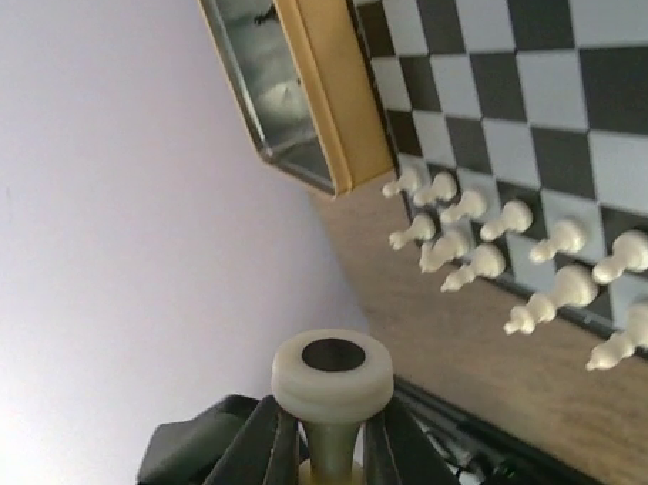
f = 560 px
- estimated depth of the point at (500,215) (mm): 285
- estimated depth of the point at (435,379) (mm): 547
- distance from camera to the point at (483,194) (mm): 297
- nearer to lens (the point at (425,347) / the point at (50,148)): point at (425,347)
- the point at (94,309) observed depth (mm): 639
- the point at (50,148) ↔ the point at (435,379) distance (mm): 492
